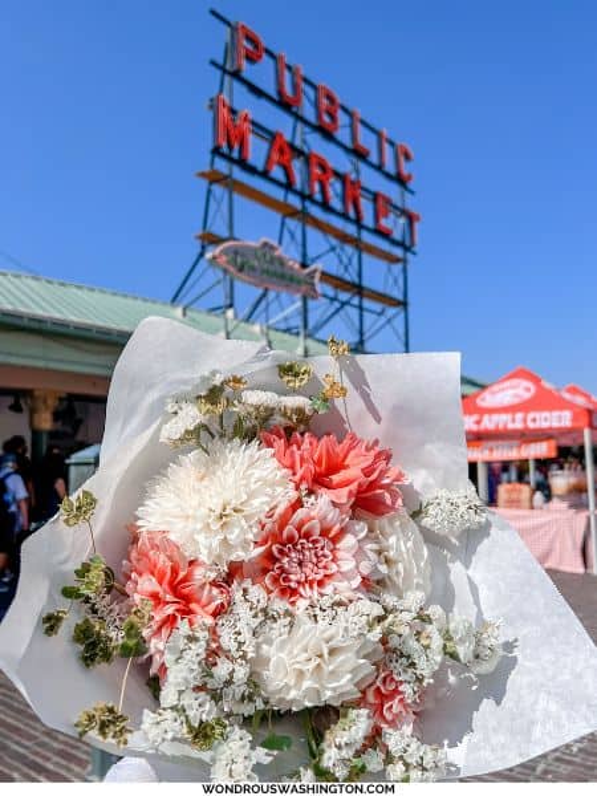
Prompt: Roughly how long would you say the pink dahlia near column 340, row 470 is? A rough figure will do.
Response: approx. 12 centimetres

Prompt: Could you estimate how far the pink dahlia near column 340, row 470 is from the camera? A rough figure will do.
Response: approx. 85 centimetres

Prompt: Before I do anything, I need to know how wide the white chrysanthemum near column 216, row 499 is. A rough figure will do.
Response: approx. 12 centimetres

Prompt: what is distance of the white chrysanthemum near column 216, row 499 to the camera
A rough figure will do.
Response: approx. 84 centimetres

